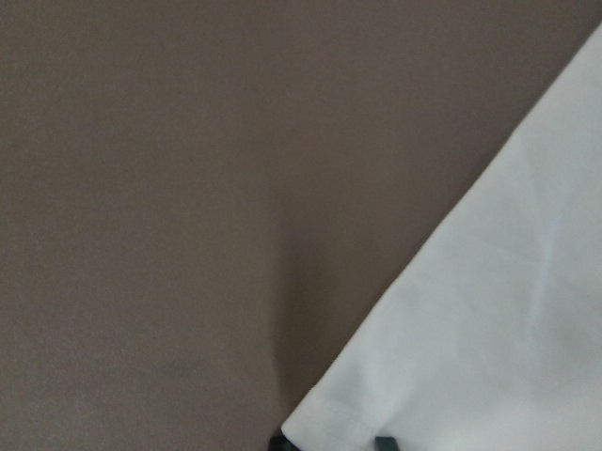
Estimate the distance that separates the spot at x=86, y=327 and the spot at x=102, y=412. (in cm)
3.0 cm

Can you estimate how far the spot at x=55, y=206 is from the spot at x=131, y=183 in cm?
2.5 cm

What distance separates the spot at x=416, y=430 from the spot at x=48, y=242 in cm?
13.8 cm

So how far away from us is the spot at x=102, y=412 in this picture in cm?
14.8 cm

